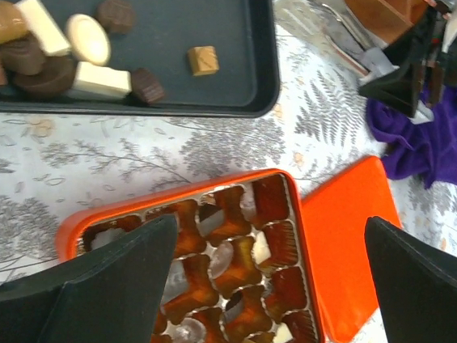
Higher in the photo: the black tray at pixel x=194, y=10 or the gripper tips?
The black tray at pixel x=194, y=10.
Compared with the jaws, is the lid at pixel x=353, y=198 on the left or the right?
Right.
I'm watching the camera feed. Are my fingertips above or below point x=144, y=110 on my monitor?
Below.
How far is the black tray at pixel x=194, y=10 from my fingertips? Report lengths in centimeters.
25.3cm.
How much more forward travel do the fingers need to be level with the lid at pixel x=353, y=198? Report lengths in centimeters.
17.8cm.
